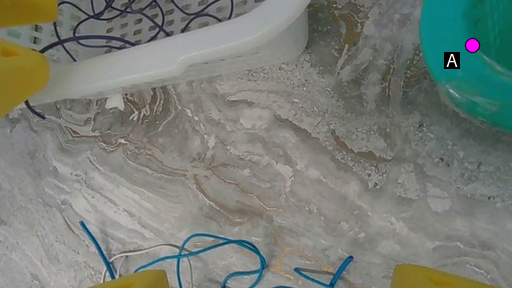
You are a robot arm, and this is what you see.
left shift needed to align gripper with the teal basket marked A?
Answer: Nope
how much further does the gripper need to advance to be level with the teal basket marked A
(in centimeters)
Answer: Approx. 3.4 cm
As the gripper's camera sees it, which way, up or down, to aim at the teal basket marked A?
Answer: Up
